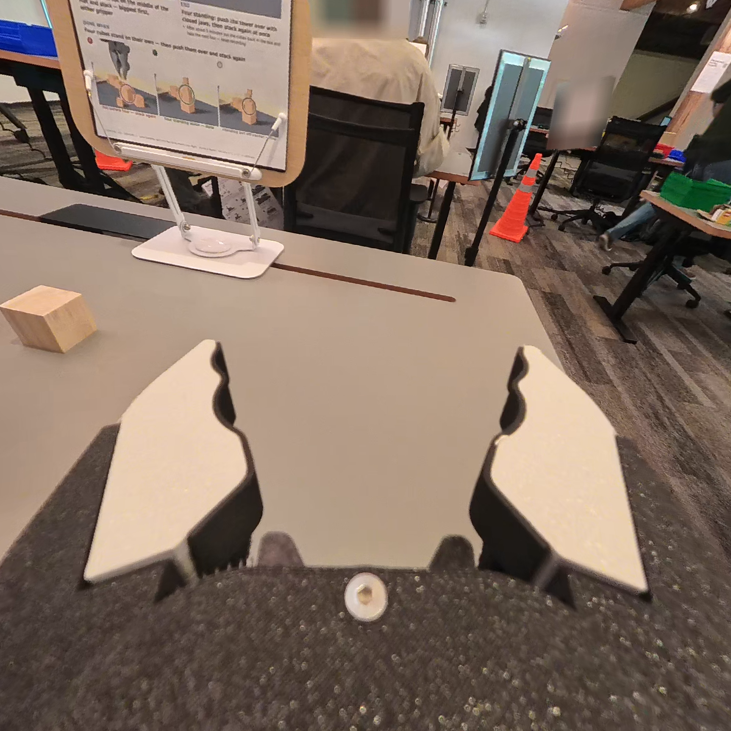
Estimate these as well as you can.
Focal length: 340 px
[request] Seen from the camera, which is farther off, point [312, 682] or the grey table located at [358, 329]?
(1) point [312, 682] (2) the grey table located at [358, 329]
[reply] (2) the grey table located at [358, 329]
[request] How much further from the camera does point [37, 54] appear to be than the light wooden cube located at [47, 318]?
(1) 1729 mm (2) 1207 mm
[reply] (2) 1207 mm
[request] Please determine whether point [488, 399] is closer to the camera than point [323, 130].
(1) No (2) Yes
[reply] (2) Yes
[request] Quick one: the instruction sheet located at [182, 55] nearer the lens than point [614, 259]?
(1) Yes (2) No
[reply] (1) Yes
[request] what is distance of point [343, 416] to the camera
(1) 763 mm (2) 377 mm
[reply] (2) 377 mm
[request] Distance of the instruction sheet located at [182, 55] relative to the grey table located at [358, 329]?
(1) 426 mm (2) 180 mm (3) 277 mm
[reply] (1) 426 mm
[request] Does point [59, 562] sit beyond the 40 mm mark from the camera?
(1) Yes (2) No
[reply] (1) Yes
